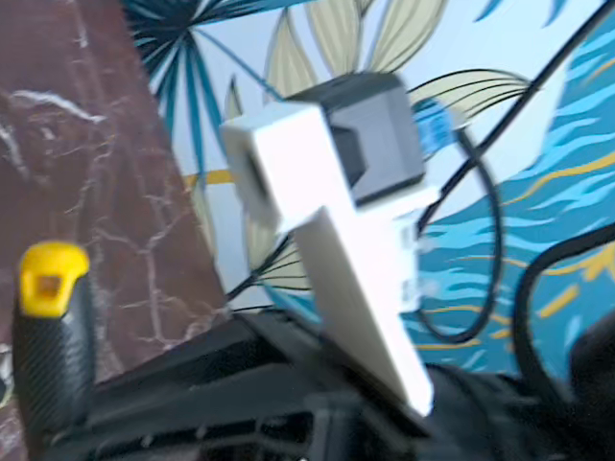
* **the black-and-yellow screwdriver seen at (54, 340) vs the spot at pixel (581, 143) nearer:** the black-and-yellow screwdriver seen at (54, 340)
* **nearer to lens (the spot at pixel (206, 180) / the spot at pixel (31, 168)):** the spot at pixel (31, 168)
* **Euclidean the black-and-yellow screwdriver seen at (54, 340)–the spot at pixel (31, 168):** 0.350 meters
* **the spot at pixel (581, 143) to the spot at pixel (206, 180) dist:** 0.365 meters
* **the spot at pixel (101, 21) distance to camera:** 0.675 meters
